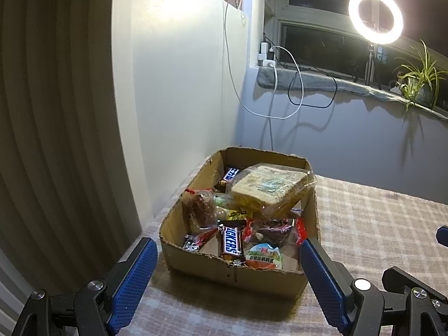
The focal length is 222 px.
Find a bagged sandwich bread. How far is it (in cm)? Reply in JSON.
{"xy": [268, 185], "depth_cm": 31.4}
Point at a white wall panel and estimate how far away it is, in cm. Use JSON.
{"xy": [175, 85], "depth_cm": 33.3}
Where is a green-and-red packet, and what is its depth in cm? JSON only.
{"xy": [263, 258], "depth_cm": 23.6}
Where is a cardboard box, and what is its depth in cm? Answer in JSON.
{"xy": [196, 267], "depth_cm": 21.4}
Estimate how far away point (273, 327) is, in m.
0.189
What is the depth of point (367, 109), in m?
0.671
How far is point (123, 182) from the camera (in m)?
0.262
